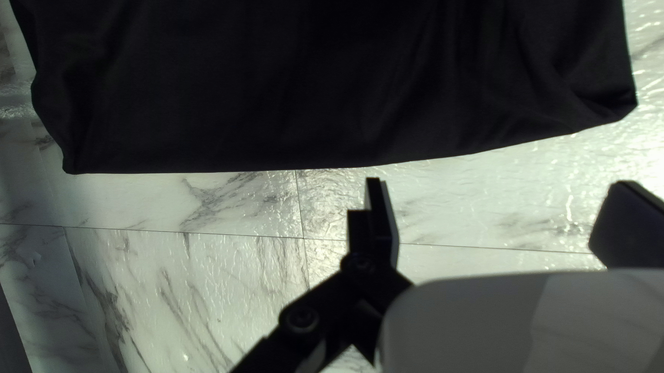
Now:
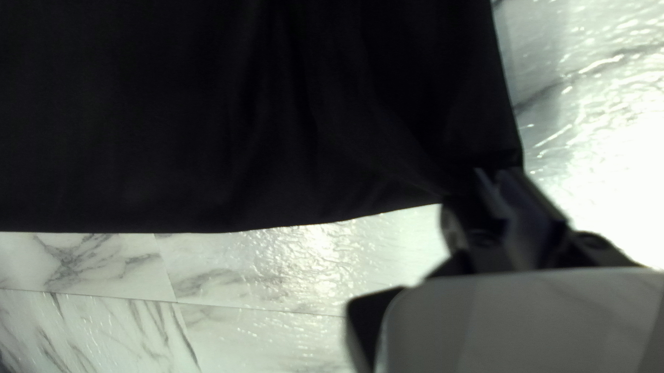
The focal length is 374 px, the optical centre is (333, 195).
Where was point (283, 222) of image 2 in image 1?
[423, 155]
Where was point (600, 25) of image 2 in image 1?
out of view
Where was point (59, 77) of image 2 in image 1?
[247, 40]
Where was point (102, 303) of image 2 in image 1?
[231, 241]
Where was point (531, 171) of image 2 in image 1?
[641, 108]
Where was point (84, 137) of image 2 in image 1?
[257, 89]
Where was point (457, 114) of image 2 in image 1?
[586, 59]
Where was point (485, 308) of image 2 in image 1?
on the gripper
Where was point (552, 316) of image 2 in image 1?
on the gripper
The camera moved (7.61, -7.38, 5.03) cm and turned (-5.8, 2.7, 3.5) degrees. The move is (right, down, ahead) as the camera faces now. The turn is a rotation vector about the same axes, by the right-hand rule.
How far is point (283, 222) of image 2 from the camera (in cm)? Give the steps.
Match in image 1: (423, 155)
Lens distortion: small
With the camera's turn undone = (423, 155) rotated by (5.8, -2.7, -3.5) degrees = (402, 112)
Parallax in x = 402 - 283 = 119 px
Pixels from centre = 402 - 333 = 69 px
Depth = (focal length * move right - pixels from centre * move ahead) / parallax = (374 * 7.61 - 69 * 5.03) / 119 = (2846.14 - 347.07) / 119 = 2499.07 / 119 = 21.0 cm
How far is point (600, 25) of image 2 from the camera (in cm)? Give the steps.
Match in image 1: out of view, so can't triangulate
Estimated depth ~ 14.6 cm
